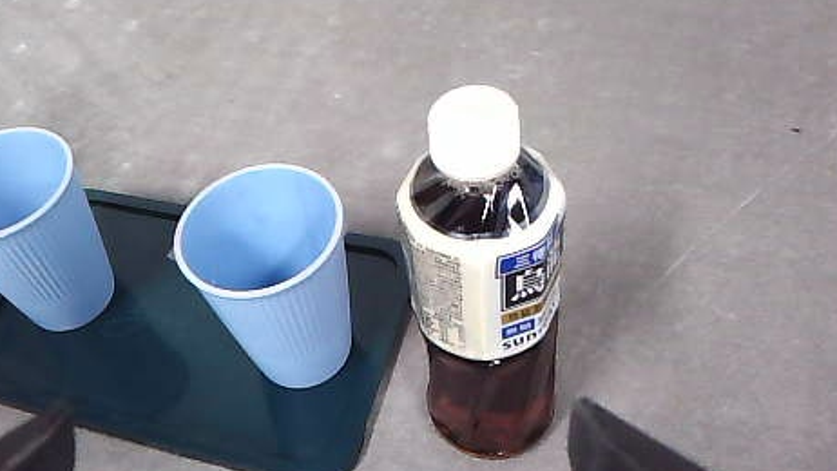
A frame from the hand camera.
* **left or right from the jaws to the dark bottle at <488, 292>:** right
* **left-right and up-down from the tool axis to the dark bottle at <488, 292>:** 2.4 in right and 2.3 in down
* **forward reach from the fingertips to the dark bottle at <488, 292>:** 6.7 in
